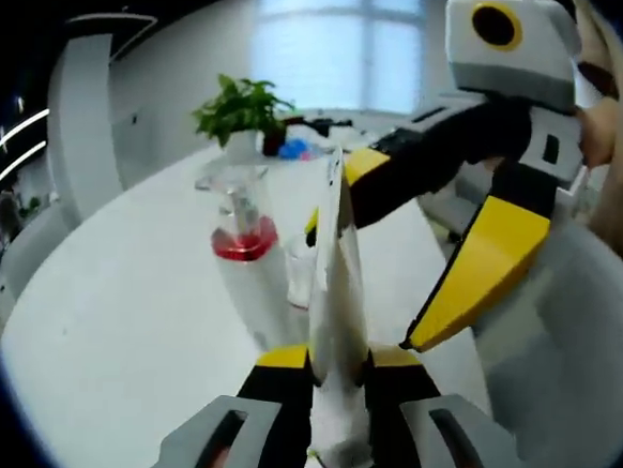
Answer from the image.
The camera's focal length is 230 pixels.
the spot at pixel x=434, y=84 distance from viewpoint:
1565 mm.
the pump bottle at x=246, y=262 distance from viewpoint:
130 mm.
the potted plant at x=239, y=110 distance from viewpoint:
693 mm.
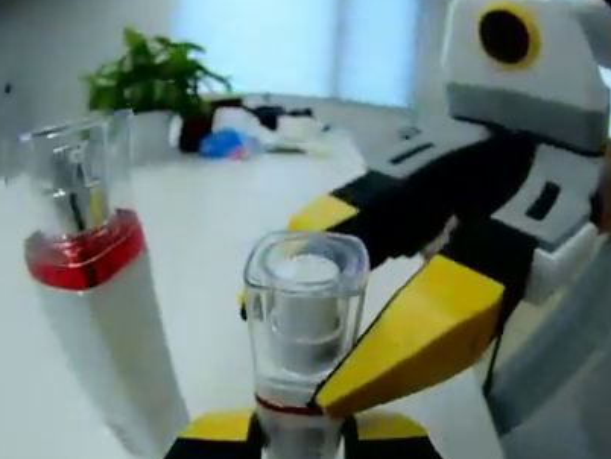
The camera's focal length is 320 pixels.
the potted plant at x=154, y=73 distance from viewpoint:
712 mm.
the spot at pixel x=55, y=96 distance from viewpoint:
1812 mm.
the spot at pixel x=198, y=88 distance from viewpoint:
821 mm.
